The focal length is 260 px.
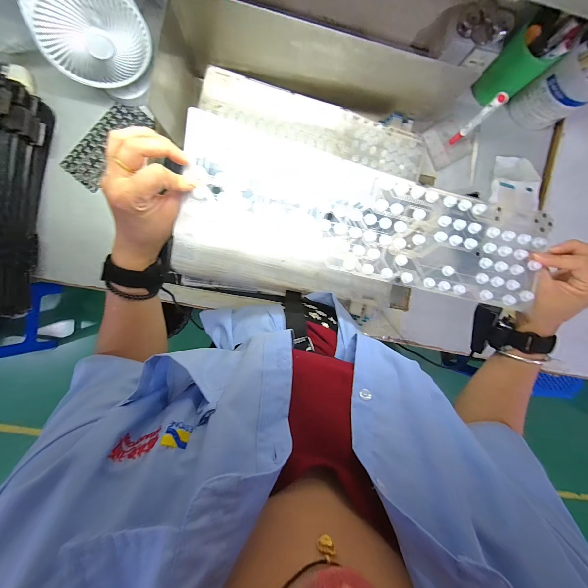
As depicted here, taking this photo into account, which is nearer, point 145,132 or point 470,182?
point 145,132

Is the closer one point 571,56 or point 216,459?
point 216,459

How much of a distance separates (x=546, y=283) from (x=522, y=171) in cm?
41.2

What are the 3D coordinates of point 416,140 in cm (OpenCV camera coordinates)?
(24.0, -30.0, 50.0)

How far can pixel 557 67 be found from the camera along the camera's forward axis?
0.466 m

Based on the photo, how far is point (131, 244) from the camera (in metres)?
0.265

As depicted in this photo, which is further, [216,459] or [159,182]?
[159,182]

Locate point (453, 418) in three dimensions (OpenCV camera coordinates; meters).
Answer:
(0.158, 0.123, 0.253)

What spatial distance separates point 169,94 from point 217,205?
0.272 meters

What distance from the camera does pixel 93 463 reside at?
15.7 centimetres

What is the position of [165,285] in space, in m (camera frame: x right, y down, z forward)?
(-0.261, -0.018, 0.520)

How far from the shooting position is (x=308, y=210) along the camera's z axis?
292mm

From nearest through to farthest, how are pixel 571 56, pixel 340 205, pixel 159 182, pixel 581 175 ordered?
pixel 159 182 → pixel 340 205 → pixel 571 56 → pixel 581 175

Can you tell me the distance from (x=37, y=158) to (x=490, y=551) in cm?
77.8

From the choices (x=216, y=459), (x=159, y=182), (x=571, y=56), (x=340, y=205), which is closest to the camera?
(x=216, y=459)

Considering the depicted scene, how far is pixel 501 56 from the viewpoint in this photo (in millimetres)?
486

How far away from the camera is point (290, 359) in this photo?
243 millimetres

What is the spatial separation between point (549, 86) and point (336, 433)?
728 millimetres

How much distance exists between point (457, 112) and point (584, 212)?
431mm

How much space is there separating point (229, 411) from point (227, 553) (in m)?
0.078

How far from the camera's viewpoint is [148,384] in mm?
219

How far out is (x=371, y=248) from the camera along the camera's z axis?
0.306 m

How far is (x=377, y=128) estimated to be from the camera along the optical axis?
0.495m
